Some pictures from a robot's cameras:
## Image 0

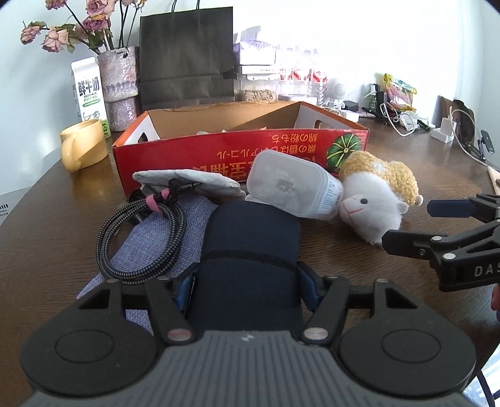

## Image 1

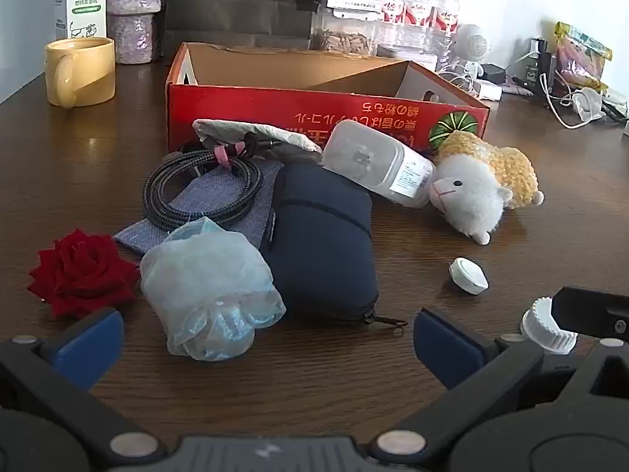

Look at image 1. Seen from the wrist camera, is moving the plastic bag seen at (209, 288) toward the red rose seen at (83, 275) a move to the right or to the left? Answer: Left
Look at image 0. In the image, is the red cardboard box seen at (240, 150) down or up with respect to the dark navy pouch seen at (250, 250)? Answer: Up
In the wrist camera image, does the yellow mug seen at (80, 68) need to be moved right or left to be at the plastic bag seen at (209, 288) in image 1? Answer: Right
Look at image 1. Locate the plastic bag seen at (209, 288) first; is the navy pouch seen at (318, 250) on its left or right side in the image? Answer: Right
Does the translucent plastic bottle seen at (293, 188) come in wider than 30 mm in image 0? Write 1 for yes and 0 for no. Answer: 1
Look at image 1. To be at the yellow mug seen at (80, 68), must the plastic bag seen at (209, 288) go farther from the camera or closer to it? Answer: Farther
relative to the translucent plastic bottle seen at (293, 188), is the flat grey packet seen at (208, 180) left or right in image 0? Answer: Left
